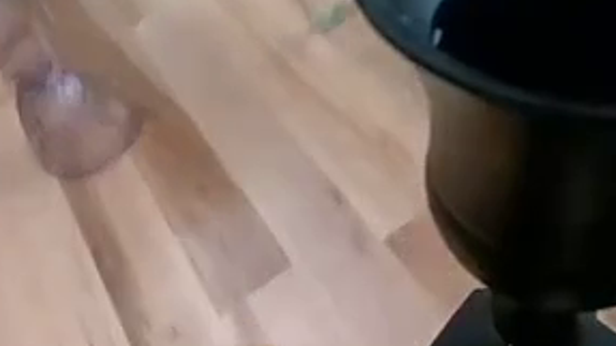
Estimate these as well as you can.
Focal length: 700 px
larger camera distance point (436, 312) or point (374, 168) = point (374, 168)
point (80, 250) distance to camera = 17.4 inches
point (402, 24) depth (from camera) = 2.5 inches
point (65, 181) depth = 19.2 inches
depth order point (535, 145) vs point (144, 224) - farther = point (144, 224)
